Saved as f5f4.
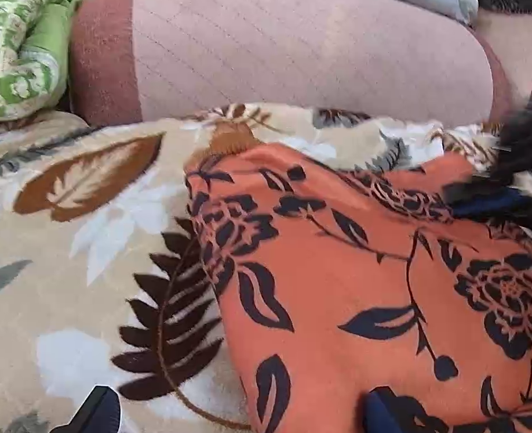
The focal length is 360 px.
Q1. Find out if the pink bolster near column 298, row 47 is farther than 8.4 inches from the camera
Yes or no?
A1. yes

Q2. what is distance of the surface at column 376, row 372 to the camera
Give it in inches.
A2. I'd estimate 4.4 inches.

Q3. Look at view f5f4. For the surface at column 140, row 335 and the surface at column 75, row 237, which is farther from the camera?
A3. The surface at column 75, row 237 is further away.

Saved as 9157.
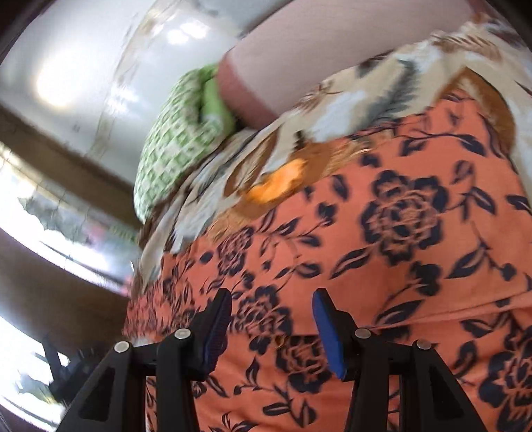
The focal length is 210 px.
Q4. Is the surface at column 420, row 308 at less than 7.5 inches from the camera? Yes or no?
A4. yes

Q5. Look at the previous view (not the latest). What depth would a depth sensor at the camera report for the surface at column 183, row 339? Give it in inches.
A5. I'd say 6.8 inches.

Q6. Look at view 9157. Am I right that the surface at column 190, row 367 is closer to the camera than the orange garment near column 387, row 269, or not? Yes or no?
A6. yes

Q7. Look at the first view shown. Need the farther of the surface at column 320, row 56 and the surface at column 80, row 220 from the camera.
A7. The more distant is the surface at column 320, row 56.

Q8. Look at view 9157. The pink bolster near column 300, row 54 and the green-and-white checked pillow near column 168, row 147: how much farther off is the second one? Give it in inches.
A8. Close to 6.0 inches.

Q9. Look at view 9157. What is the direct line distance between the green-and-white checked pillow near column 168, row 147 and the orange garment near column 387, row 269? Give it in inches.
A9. Approximately 21.6 inches.

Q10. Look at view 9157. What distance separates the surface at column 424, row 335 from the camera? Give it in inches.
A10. 3.2 inches, roughly.

